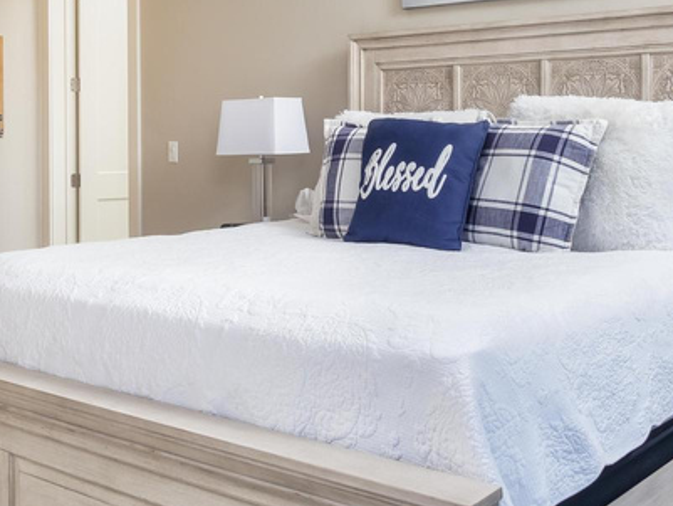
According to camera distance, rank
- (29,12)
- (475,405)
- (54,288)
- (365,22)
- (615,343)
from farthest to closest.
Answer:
(29,12) → (365,22) → (54,288) → (615,343) → (475,405)

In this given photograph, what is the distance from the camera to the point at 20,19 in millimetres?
5462

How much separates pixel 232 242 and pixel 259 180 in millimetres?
1439

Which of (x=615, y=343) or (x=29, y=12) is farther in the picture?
(x=29, y=12)

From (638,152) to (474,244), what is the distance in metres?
0.56

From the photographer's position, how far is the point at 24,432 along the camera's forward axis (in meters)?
2.30

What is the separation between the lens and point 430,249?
2.73m

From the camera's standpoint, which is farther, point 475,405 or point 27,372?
point 27,372

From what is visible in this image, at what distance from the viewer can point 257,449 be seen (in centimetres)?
171

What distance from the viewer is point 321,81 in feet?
14.3

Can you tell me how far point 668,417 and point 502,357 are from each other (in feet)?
2.41

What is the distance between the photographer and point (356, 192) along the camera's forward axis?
3.07 m

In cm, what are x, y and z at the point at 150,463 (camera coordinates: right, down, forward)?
(-38, 42, 197)

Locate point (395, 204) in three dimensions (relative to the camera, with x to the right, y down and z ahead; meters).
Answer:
(0.18, -0.15, 2.84)

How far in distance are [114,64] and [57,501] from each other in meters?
4.08

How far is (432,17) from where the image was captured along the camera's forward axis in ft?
12.9

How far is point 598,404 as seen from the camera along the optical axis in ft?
6.13

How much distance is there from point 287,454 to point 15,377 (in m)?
0.91

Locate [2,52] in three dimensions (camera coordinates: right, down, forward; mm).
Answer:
(-1903, -1150, 5341)

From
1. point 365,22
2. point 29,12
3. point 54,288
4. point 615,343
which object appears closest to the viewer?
point 615,343

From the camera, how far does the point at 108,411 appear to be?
2.00 metres

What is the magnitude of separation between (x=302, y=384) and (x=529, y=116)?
1684 millimetres

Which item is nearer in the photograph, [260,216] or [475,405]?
[475,405]
